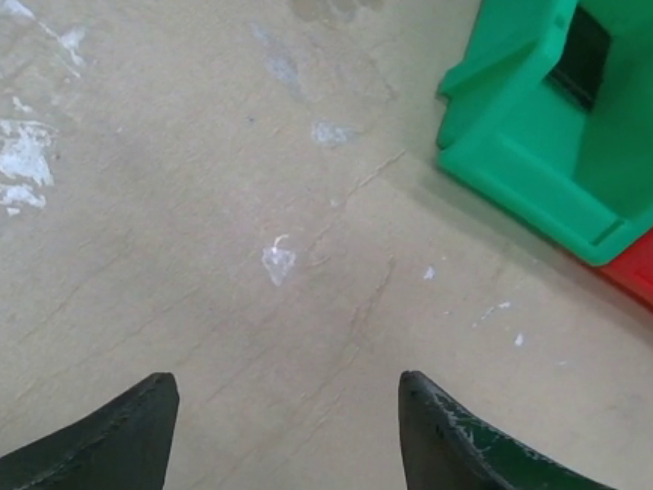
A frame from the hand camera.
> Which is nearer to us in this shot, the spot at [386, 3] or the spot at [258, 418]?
The spot at [258, 418] is closest.
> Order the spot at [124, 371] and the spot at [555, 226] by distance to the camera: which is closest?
The spot at [124, 371] is in front.
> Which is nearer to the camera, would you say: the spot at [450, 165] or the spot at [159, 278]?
The spot at [159, 278] sits closer.
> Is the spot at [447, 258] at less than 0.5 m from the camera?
yes
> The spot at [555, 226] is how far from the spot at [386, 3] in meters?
Around 0.146 m, point to point.
